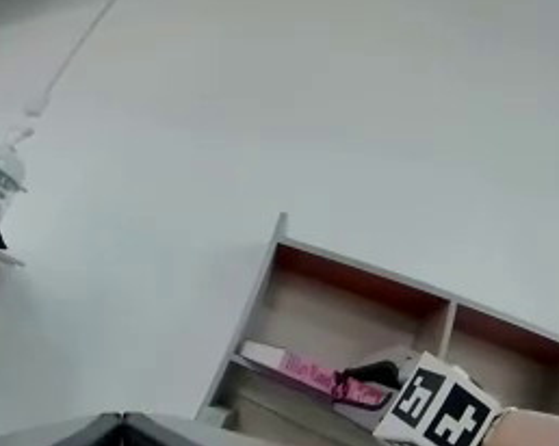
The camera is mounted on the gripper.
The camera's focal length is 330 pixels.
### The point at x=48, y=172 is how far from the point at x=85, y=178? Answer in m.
0.161 m

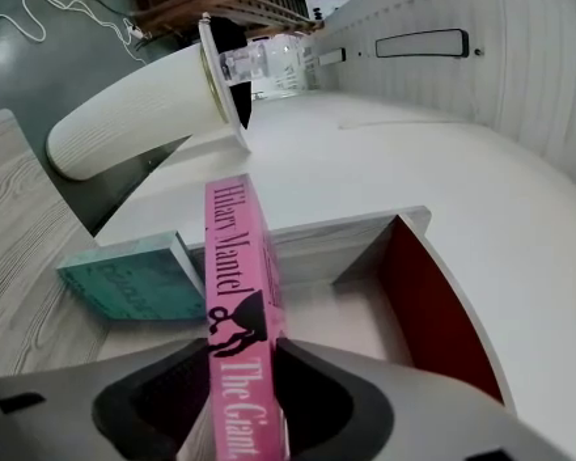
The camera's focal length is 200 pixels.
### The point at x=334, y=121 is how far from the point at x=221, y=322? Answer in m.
1.512 m

